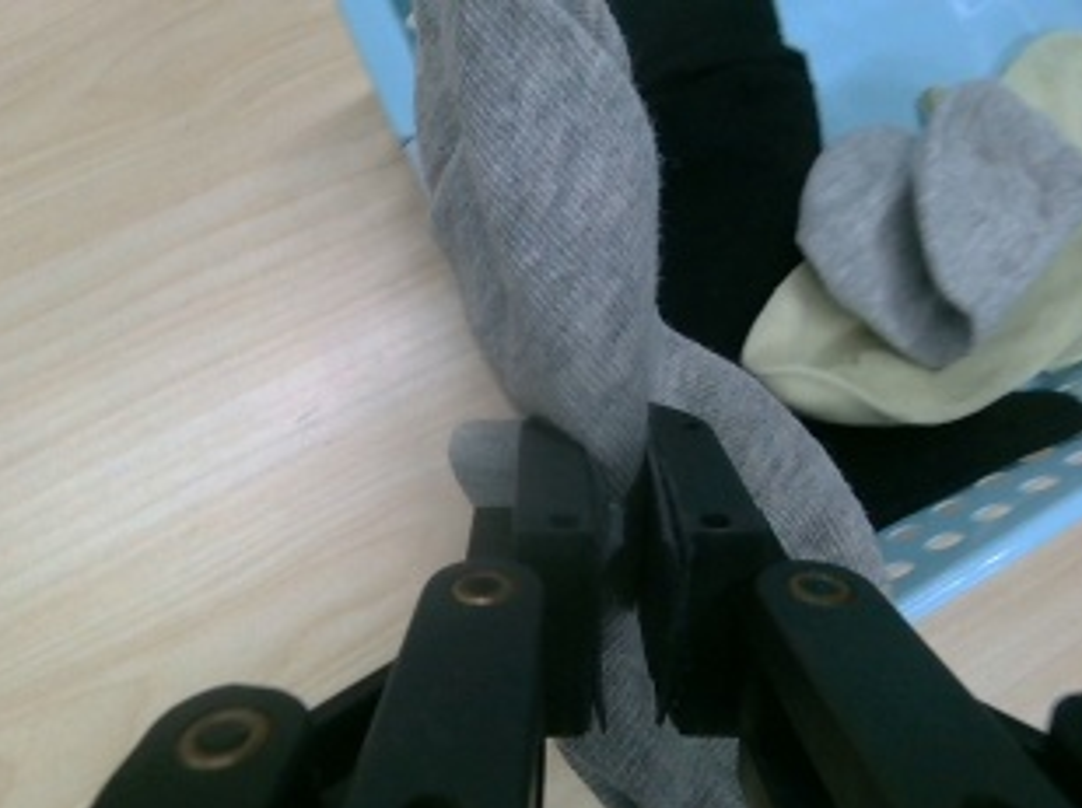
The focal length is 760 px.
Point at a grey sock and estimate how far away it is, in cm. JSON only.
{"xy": [940, 218], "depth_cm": 22.1}
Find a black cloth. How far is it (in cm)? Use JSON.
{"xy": [723, 82], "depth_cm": 23.3}
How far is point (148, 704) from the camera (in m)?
0.225
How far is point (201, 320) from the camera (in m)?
0.233
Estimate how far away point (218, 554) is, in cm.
23.0
